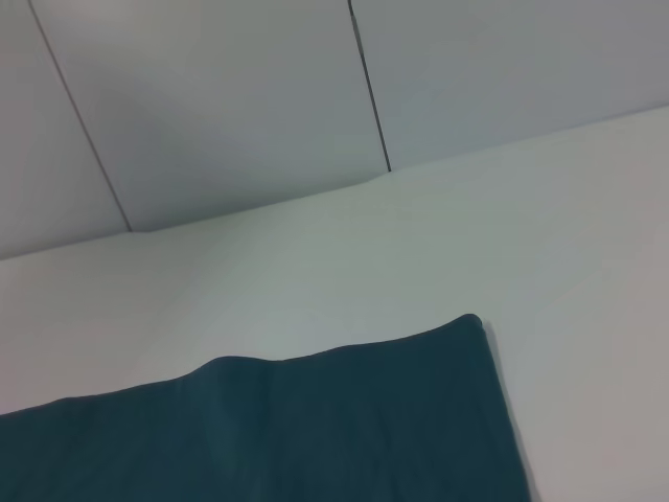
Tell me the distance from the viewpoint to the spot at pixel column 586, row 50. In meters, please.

0.779

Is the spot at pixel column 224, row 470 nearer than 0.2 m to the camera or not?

No

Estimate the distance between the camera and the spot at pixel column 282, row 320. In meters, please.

0.573

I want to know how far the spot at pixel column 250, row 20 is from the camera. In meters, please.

0.779

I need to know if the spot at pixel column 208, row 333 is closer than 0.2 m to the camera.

No

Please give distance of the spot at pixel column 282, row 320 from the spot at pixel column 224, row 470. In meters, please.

0.181

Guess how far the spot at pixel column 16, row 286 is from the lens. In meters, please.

0.854

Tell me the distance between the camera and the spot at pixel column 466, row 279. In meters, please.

0.552

